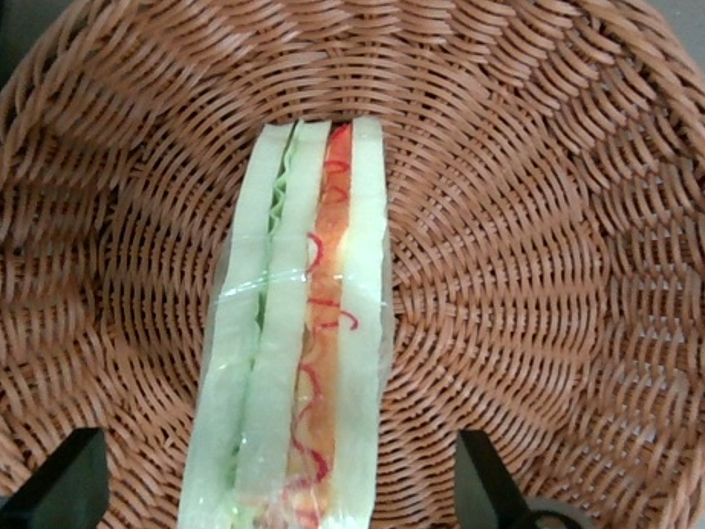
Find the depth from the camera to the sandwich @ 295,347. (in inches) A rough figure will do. 7
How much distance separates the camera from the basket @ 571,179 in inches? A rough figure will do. 10
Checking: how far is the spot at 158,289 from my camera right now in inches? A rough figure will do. 10
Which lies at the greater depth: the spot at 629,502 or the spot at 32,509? spot at 629,502
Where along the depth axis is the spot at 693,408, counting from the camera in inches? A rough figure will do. 9
